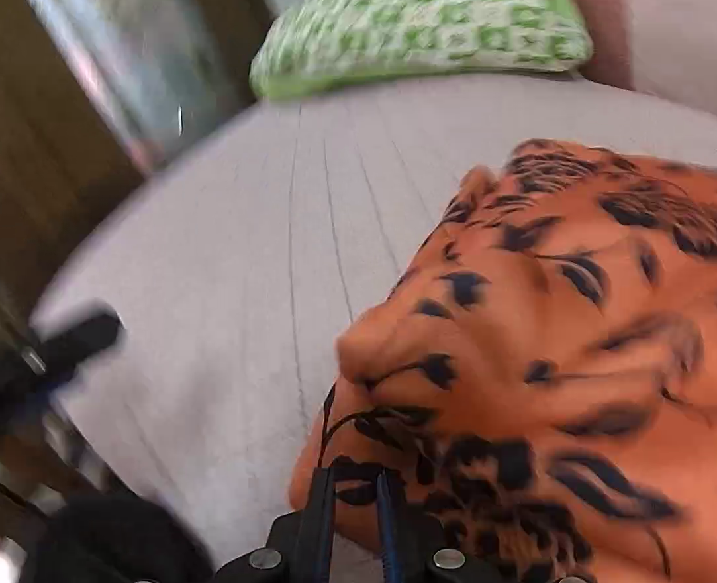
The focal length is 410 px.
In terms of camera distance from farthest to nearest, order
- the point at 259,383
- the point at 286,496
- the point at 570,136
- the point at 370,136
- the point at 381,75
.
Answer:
the point at 381,75 → the point at 370,136 → the point at 570,136 → the point at 259,383 → the point at 286,496

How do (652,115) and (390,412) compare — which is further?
(652,115)

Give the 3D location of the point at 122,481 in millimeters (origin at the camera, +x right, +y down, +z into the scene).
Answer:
(-155, 117, 212)

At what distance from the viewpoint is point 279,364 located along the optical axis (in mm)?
246

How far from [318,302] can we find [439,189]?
0.503 feet

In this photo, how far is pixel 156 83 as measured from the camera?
890mm

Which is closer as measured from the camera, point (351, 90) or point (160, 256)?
point (160, 256)

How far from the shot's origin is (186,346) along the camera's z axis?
0.287m

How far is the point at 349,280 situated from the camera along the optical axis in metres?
0.285

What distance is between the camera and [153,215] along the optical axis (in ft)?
1.720

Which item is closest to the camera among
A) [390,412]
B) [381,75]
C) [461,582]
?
[461,582]

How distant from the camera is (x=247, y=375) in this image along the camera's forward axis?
0.809ft

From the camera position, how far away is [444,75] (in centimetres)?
55.4

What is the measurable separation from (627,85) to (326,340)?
62.8 centimetres

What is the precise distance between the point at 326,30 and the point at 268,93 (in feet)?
0.521

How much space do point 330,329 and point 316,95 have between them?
604mm

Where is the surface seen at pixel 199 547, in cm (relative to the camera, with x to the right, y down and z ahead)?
(-8.3, 12.9, 16.9)

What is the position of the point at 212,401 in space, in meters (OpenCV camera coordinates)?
(-0.093, 0.067, 0.240)

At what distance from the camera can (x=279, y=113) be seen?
27.26 inches

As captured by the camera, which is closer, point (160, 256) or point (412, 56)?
point (160, 256)

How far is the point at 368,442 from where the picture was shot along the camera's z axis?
146 millimetres

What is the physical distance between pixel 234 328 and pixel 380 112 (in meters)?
0.392

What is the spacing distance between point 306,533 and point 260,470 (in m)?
0.131
